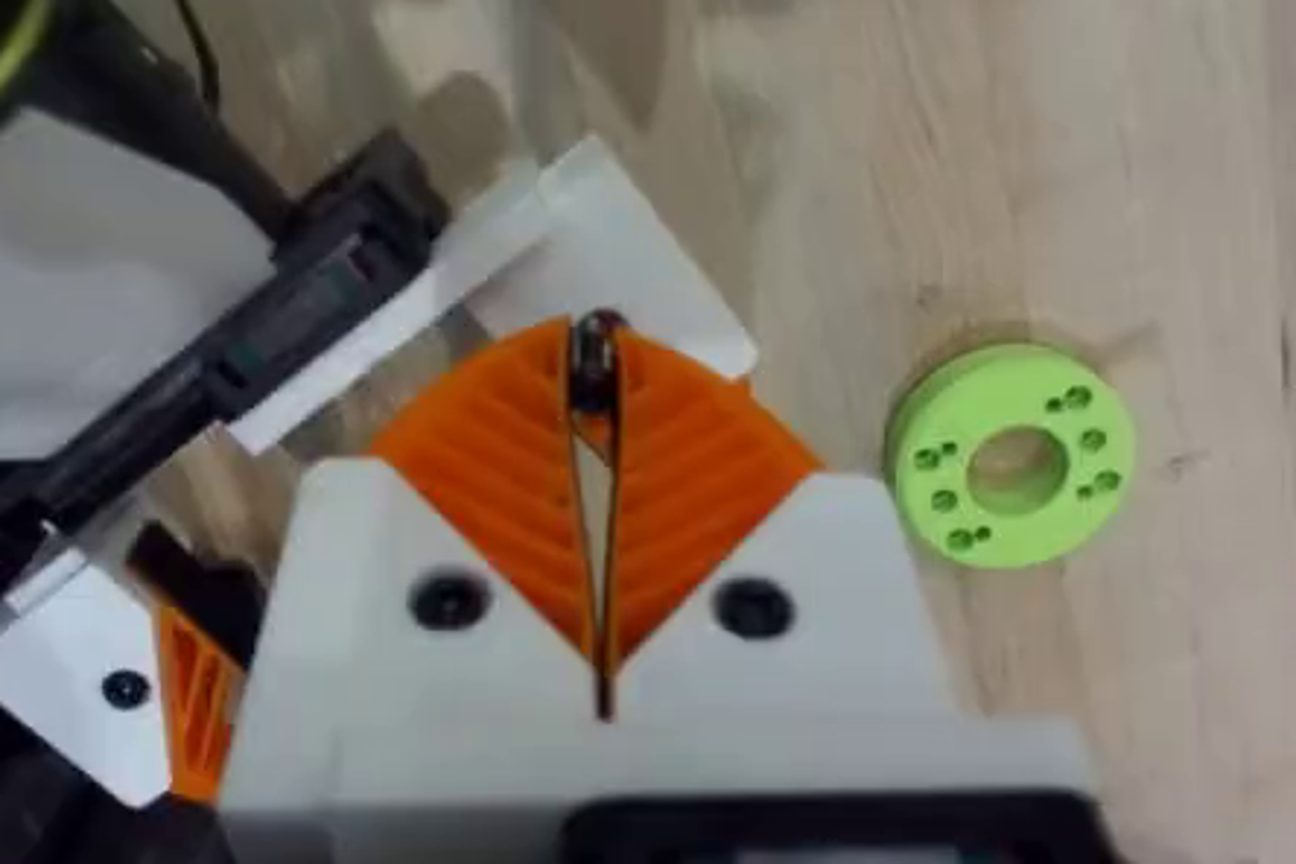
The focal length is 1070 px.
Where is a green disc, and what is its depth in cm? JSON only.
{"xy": [1014, 427], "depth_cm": 40.6}
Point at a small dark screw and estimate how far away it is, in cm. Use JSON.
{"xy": [126, 687], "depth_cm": 23.4}
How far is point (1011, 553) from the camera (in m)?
0.407
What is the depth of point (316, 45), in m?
0.357
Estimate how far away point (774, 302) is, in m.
0.391
